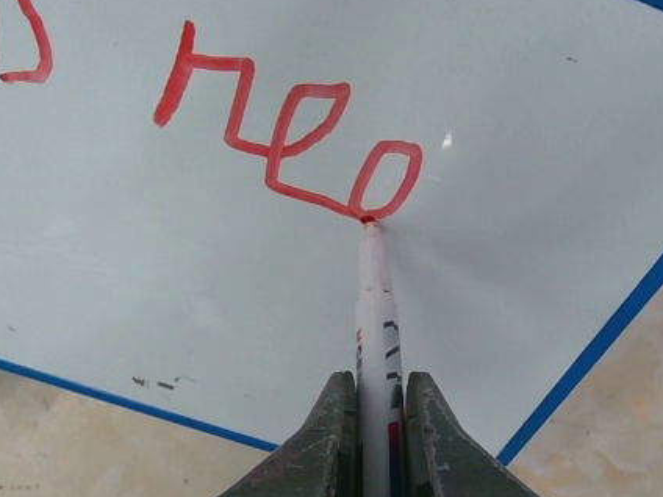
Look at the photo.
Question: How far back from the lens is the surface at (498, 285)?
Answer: Around 19.5 centimetres

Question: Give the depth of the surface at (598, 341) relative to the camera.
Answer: Around 19.9 centimetres

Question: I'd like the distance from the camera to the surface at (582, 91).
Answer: Around 14.8 centimetres

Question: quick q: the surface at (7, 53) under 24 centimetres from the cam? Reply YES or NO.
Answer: YES

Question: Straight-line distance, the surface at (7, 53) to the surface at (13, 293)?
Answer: Around 10.5 centimetres

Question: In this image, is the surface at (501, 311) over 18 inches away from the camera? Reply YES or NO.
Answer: NO

